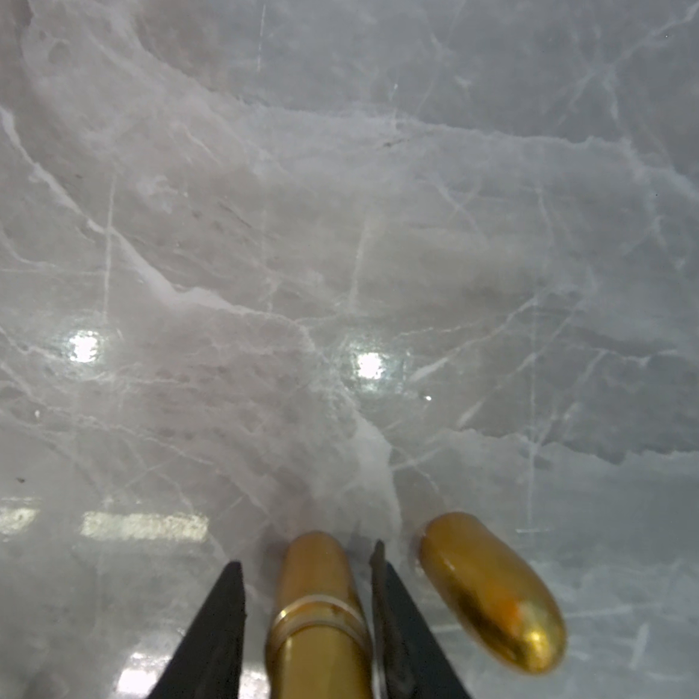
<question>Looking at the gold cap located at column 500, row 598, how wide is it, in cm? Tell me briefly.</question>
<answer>The breadth of the gold cap located at column 500, row 598 is about 1.8 cm.</answer>
